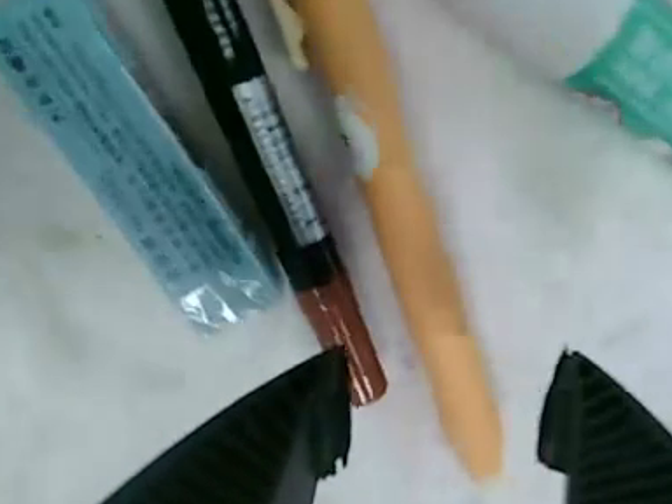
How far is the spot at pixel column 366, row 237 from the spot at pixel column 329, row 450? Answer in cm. About 4.0 cm.
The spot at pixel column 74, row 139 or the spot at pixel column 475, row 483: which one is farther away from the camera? The spot at pixel column 475, row 483 is deeper.
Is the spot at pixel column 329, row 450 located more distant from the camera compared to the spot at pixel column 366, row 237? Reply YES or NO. NO
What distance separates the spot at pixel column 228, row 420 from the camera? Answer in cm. Roughly 11.3 cm.
